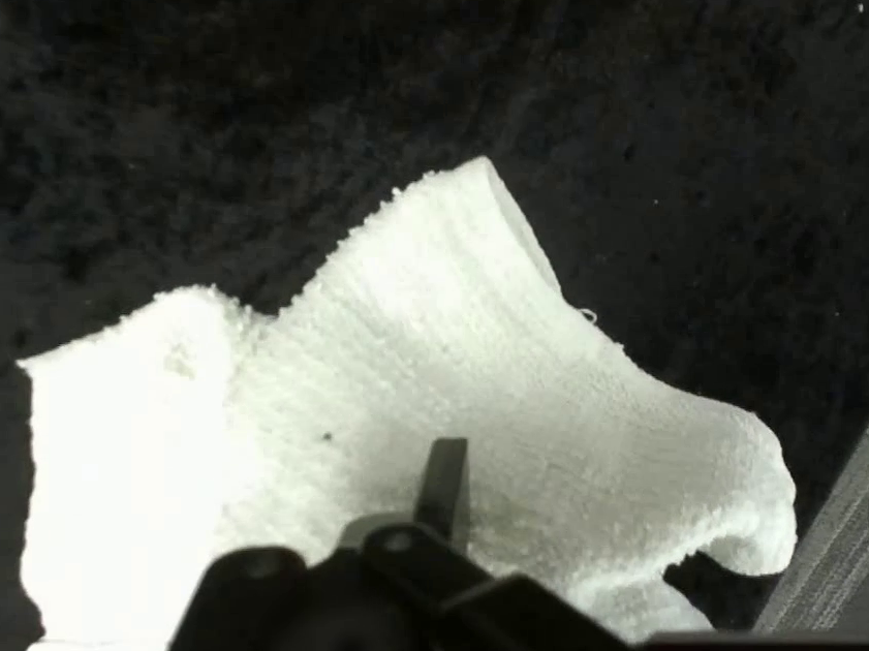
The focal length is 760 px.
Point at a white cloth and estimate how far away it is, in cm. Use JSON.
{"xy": [446, 346], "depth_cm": 19.4}
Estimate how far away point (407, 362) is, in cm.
18.8
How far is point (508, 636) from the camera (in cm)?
8.7
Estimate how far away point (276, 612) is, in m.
0.10
